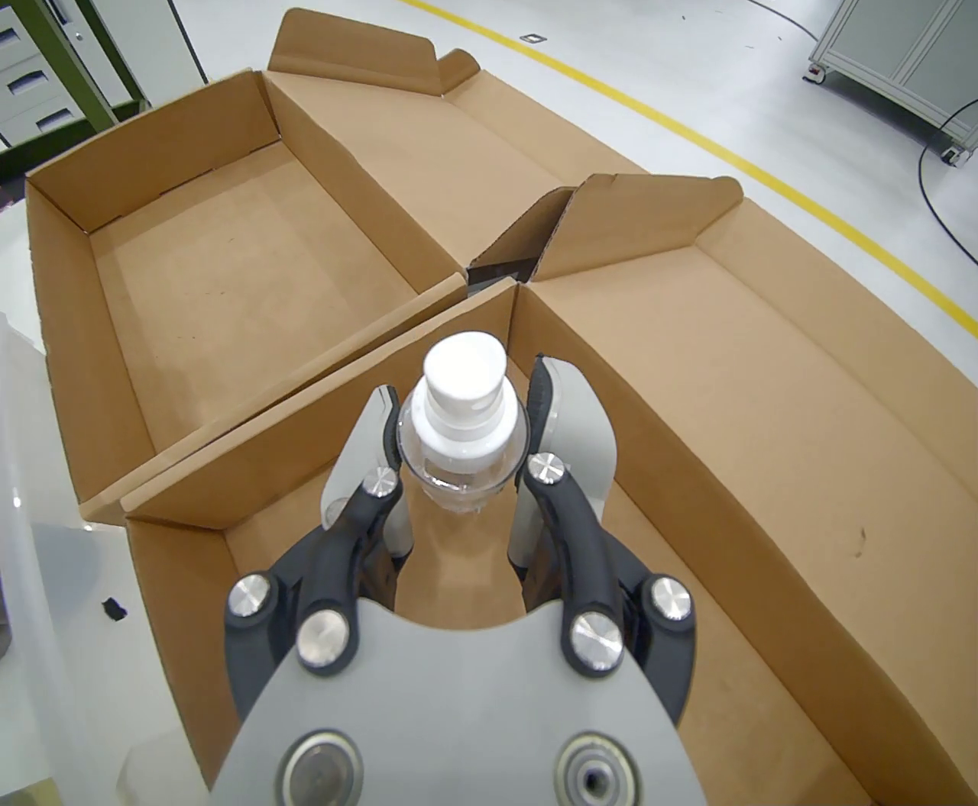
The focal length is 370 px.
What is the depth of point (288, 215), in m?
0.32
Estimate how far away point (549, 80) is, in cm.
163.9
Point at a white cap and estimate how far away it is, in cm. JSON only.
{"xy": [463, 404], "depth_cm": 8.3}
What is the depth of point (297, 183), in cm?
33.3
